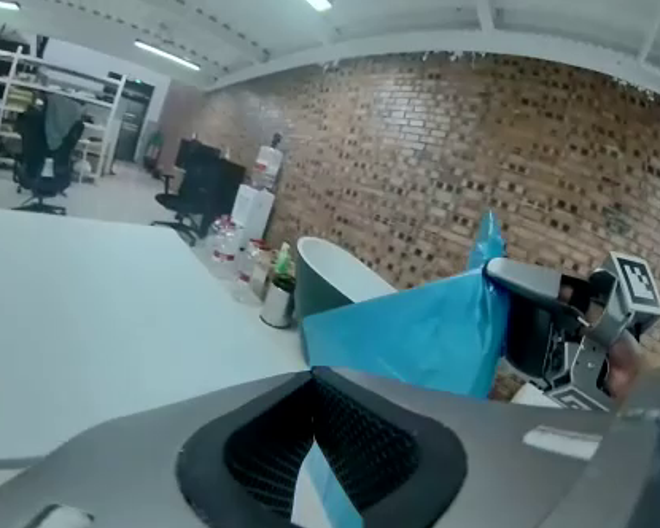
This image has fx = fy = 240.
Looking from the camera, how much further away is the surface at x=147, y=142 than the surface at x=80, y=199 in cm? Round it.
183 centimeters
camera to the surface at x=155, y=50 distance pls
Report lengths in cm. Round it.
223 centimeters
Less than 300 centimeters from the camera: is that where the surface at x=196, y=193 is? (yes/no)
yes
